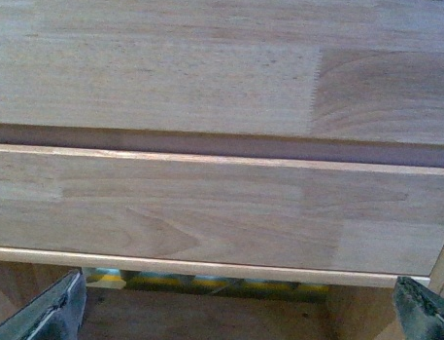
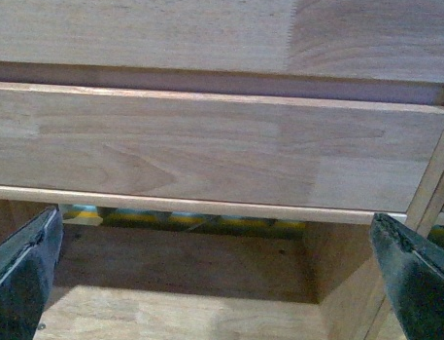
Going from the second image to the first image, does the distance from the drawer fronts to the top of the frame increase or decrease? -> Increase.
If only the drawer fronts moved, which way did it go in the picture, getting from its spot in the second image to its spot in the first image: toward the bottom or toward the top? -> Toward the bottom.
